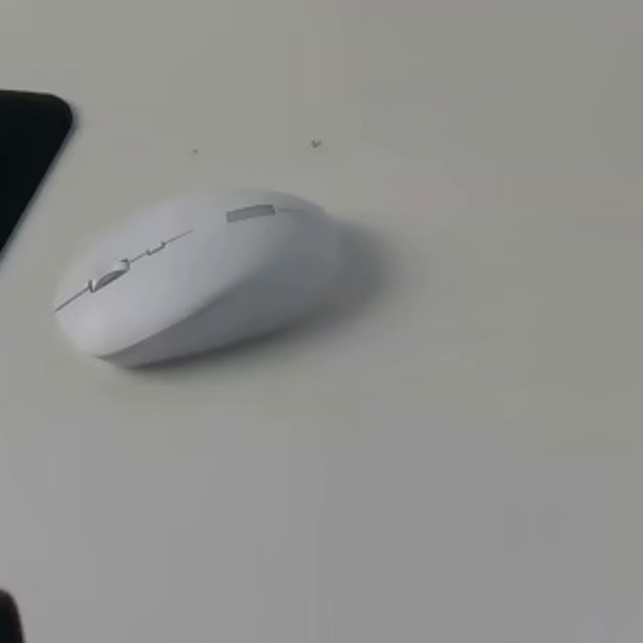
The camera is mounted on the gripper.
1. Should the small white oval computer mouse be moved right or left so that it lands in the horizontal middle of the photo?
right
2. Is the small white oval computer mouse too big across to fit between gripper fingers set to 4 inches?
no
